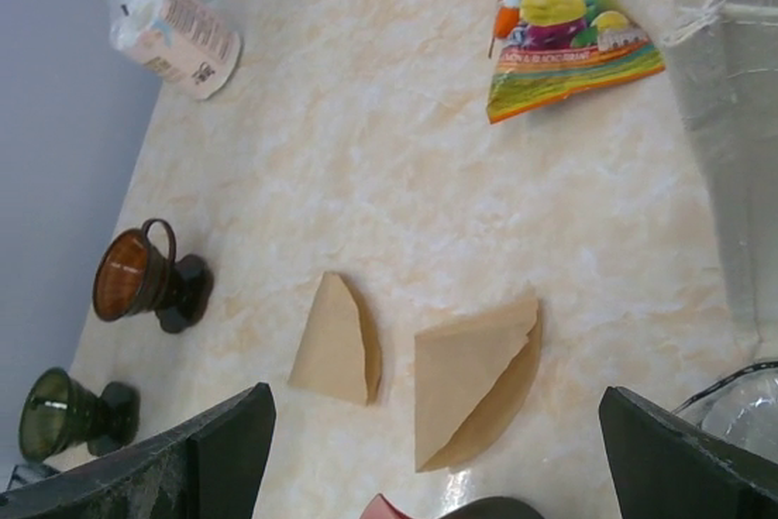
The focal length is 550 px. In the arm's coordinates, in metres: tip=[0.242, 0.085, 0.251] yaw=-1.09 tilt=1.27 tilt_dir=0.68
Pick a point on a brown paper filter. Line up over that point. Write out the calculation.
Brown paper filter: pixel (477, 361)
Going straight down, the gripper lands at: (641, 466)
Error right in the image ≈ -0.100 m
Error up in the image ≈ 0.075 m
Image right, in the arm's axes = (cos(yaw), sin(yaw)) = (cos(-1.09), sin(-1.09)) = (0.462, -0.887)
Image up, in the arm's axes = (-sin(yaw), cos(yaw)) = (0.887, 0.462)
Move = error right * image right + error up * image up = -0.100 * (0.462, -0.887) + 0.075 * (0.887, 0.462) = (0.020, 0.123) m
Goal = tip + move = (0.242, 0.085) + (0.020, 0.123) = (0.262, 0.208) m
Distance to move = sqrt(0.020^2 + 0.123^2) = 0.125 m
Lined up already (within 0.02 m)? 0.125 >= 0.02, so no
